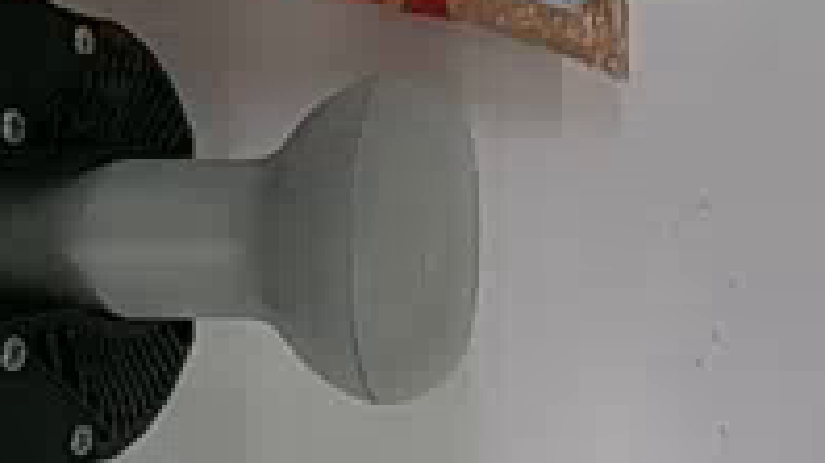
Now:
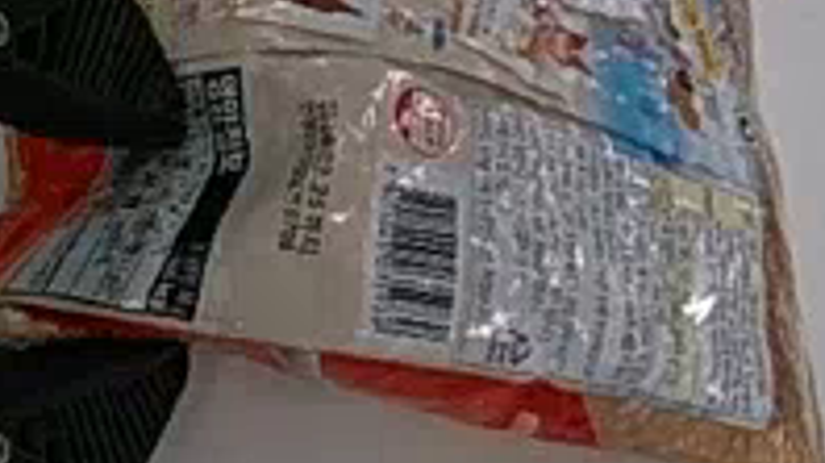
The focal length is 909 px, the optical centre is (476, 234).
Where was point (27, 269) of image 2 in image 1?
out of view
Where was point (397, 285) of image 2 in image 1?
out of view
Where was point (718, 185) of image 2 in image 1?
out of view
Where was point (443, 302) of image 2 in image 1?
out of view
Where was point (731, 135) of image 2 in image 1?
out of view
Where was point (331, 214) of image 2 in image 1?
out of view
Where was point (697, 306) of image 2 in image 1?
out of view
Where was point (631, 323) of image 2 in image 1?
out of view
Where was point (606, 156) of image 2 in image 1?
out of view
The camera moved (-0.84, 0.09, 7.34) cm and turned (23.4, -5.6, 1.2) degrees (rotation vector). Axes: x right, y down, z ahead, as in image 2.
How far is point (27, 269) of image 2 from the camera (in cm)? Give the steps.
Same point in image 1: out of view, so can't triangulate
Estimated depth ≈ 17.1 cm
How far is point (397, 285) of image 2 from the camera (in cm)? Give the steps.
Same point in image 1: out of view, so can't triangulate
Estimated depth ≈ 18.0 cm
